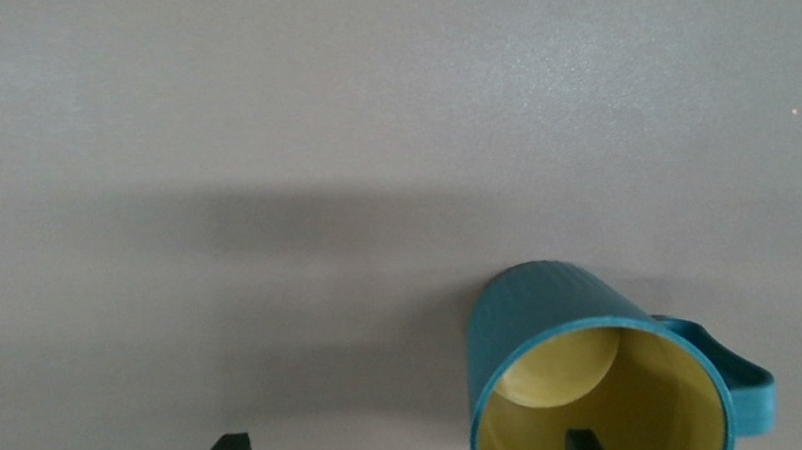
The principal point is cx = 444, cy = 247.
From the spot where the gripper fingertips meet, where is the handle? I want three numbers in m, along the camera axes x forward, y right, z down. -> (0.010, 0.111, -0.015)
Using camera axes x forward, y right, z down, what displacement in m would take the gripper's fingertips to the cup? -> (0.082, 0.068, -0.010)
